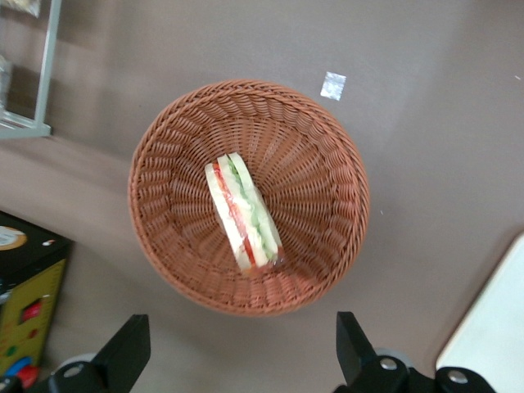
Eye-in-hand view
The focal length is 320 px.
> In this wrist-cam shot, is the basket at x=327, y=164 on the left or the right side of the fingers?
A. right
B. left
A.
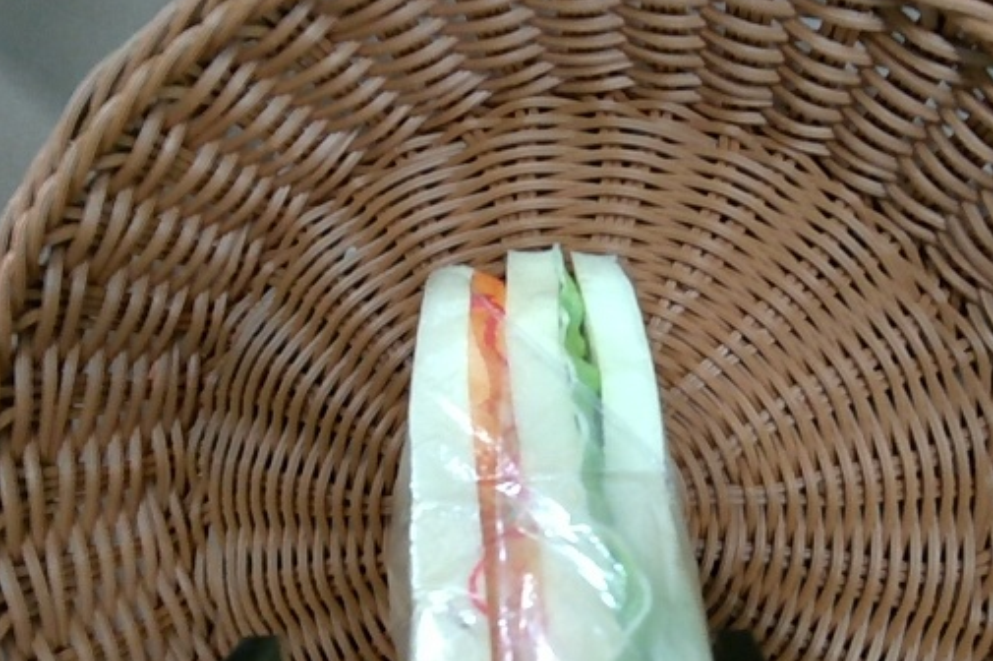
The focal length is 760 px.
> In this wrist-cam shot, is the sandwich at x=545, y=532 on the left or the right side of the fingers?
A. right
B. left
A.
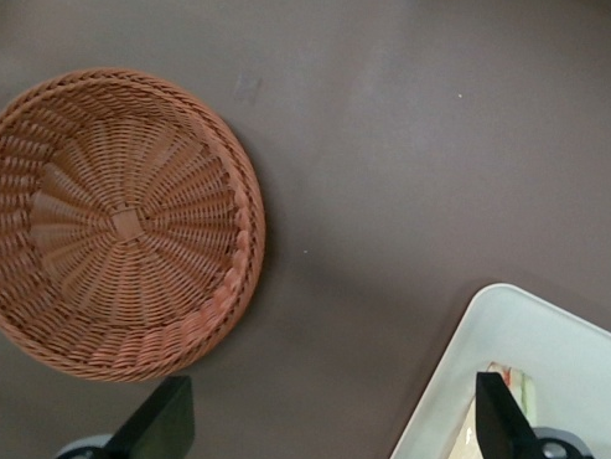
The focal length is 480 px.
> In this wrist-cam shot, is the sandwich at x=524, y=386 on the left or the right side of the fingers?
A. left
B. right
B.
